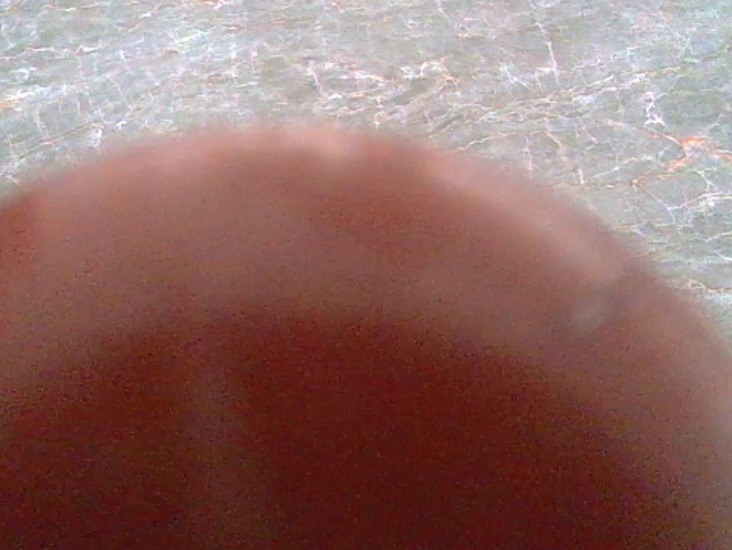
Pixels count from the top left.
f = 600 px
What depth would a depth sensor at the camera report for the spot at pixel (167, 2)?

around 37.5 centimeters

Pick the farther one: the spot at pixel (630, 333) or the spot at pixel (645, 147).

the spot at pixel (645, 147)

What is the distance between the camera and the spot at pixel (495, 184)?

around 30.8 centimeters

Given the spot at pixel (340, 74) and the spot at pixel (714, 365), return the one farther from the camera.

the spot at pixel (340, 74)

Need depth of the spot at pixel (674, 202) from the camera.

around 30.2 centimeters

